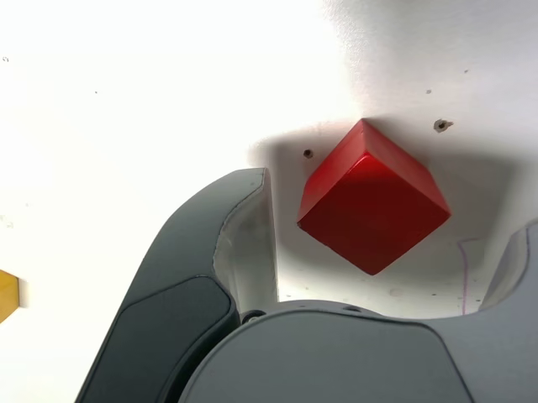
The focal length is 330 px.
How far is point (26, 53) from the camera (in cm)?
15.9
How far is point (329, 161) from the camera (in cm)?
14.5
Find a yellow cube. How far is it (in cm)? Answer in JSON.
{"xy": [12, 283], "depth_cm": 25.5}
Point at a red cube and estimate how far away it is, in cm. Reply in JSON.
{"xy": [372, 201], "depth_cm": 11.7}
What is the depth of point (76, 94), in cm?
16.4
